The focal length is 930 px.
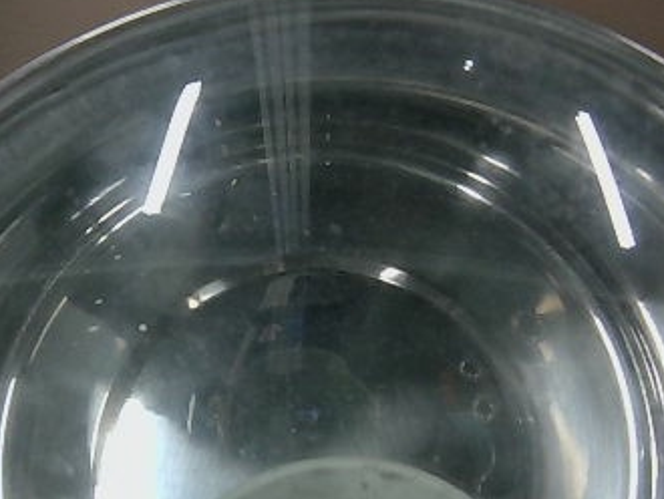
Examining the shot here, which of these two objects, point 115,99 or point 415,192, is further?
point 415,192

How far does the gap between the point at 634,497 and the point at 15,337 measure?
0.180 m

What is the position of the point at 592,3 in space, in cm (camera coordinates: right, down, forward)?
(8.5, -8.0, 32.0)

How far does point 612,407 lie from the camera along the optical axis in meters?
0.271

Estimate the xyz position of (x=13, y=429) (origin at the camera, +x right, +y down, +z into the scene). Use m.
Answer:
(-0.091, 0.051, 0.256)

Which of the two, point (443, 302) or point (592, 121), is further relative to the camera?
point (443, 302)

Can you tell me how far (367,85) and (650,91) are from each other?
59 millimetres

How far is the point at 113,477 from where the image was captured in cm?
27.5

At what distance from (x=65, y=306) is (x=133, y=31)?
0.099m

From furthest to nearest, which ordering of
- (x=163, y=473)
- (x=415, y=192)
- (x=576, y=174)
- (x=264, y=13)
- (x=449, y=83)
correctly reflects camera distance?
(x=163, y=473)
(x=415, y=192)
(x=576, y=174)
(x=449, y=83)
(x=264, y=13)

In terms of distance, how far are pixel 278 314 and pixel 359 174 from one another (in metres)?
0.054

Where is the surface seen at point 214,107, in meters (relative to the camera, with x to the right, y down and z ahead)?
(-0.026, -0.032, 0.211)

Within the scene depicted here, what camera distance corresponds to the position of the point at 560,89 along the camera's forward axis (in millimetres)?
197

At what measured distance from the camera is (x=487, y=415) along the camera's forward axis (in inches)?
11.43

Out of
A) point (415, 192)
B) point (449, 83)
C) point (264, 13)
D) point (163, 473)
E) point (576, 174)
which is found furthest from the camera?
point (163, 473)

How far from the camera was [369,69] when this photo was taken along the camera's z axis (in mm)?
199

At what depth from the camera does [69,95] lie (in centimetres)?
18.3

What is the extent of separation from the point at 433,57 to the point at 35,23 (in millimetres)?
169

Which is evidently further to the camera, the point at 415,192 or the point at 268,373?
the point at 268,373

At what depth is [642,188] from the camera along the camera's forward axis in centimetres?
21.3

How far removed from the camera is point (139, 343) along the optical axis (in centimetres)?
27.3

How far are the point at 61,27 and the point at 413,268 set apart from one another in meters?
0.141

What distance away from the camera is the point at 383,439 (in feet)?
0.943
